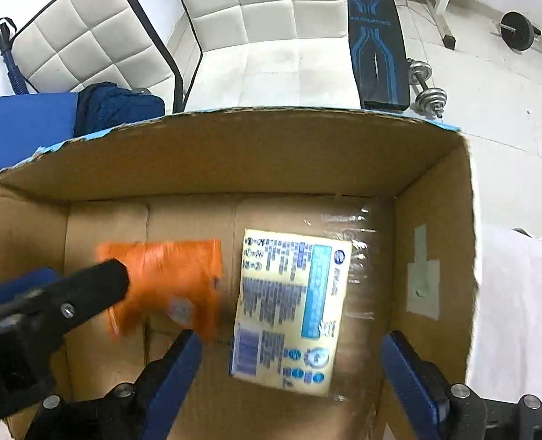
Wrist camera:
Give the depth of the point at column 155, row 335 relative to the camera. Give it in centimetres. 21.7 centimeters.
Give the depth of the yellow tissue pack near column 293, row 305 relative to the camera. Give it in centimetres. 16.2 centimeters.
Give the depth of the open cardboard box near column 437, row 234 relative to the camera. Give it in centimetres. 12.9 centimeters.
Give the depth of the weight bench near column 376, row 45 relative to the camera. Give it in centimetres. 77.6 centimeters.
Give the depth of the point at column 409, row 294 relative to the camera. Give it in centimetres. 16.1 centimeters.
Give the depth of the orange snack packet near column 172, row 288 relative to the camera. Give it in centimetres. 20.0 centimeters.
The point at column 89, row 332 and the point at column 504, row 349: which of them is farther from the lens? The point at column 89, row 332.
How far is the point at column 430, row 132 from me, looking through this camera (centimetres)? 10.6 centimeters.
